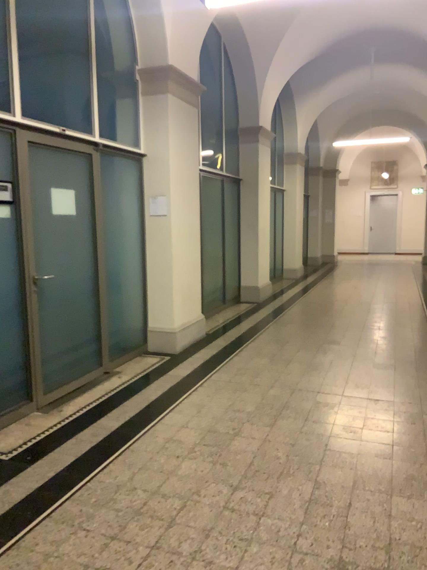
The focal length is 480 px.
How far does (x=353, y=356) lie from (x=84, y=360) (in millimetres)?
2701

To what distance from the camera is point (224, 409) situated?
3680 millimetres

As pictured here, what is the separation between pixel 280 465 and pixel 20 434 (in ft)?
5.80

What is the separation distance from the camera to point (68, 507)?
246 cm

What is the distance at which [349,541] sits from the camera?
85.8 inches

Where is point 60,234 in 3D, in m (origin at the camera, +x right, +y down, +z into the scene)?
(-1.27, -0.37, 3.97)

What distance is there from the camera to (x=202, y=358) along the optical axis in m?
4.99

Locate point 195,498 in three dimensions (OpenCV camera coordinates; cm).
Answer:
(-9, 116, 252)

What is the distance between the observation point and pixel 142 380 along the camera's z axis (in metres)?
4.35

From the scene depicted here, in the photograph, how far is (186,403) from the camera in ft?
12.5

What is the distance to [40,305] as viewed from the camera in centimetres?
370

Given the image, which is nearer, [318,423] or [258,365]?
[318,423]

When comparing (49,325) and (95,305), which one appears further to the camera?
(95,305)

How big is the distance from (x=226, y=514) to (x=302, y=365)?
8.17ft

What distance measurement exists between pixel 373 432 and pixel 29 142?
3.24 meters

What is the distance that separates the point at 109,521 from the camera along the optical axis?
92.4 inches

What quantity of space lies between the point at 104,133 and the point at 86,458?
3.24 metres

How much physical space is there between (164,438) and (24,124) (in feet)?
8.01

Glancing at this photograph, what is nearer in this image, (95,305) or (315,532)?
(315,532)

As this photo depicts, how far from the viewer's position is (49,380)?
389 centimetres

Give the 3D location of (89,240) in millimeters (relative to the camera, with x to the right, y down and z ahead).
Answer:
(-1144, -354, 4402)

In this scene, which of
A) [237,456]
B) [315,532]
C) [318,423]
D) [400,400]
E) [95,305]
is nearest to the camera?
[315,532]

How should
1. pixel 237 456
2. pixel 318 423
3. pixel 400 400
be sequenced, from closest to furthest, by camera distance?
1. pixel 237 456
2. pixel 318 423
3. pixel 400 400
